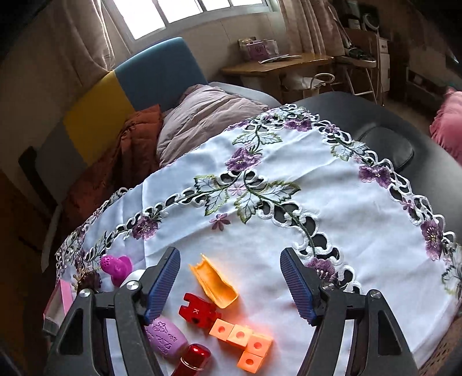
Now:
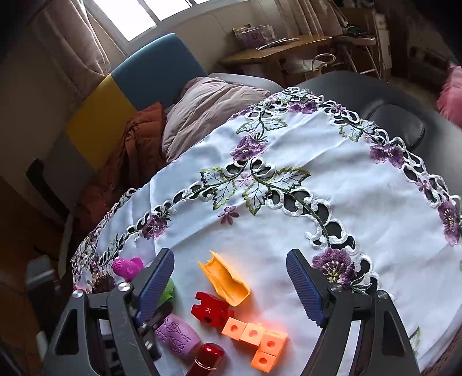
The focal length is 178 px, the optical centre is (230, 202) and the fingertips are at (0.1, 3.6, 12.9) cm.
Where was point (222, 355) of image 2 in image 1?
[208, 355]
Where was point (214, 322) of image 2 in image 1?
[201, 323]
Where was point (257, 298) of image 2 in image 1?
[244, 302]
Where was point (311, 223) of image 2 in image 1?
[298, 234]
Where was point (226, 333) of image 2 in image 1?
[213, 334]
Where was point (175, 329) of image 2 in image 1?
[162, 329]
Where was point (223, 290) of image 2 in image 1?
[211, 292]
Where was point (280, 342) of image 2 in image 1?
[266, 343]
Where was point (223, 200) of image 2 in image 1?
[215, 207]
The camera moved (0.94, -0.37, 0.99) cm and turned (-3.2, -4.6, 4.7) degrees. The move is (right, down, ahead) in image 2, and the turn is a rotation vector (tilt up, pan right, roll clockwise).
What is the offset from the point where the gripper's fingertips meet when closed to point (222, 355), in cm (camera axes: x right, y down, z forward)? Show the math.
Match in image 1: (208, 355)
Lens distortion: large, but it has little effect on this depth
Corrected for the turn = (208, 355) rotated by (3.2, 4.6, -4.7) degrees = (235, 339)
Parallax in y = 339 − 355 = -16 px
Pixels from centre = 339 − 202 = 137 px
Depth = (focal length × move down − pixels from centre × move ahead) ÷ parallax = (178 × (-0.37) − 137 × 0.99) ÷ (-16) = (-65.86 − 135.63) ÷ (-16) = -201.49 ÷ (-16) = 12.6 cm
Right of the camera ≈ -0.7 cm
Down from the camera ≈ 14.9 cm
From the fingertips = (right, down, depth) − fingertips = (-0.7, 14.9, 12.6) − (0.1, 3.6, 12.9) = (-0.8, 11.3, -0.3) cm
If I closed now, would that point be between the fingertips? no
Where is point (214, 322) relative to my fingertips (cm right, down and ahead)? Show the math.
Match in image 1: (201, 323)
Lens distortion: too large to triangulate
Estimated depth ≈ 15.5 cm
Right of the camera ≈ -1.6 cm
Down from the camera ≈ 12.6 cm
From the fingertips = (right, down, depth) − fingertips = (-1.6, 12.6, 15.5) − (0.1, 3.6, 12.9) = (-1.7, 9.0, 2.6) cm
If I closed now, would that point be between the fingertips? no
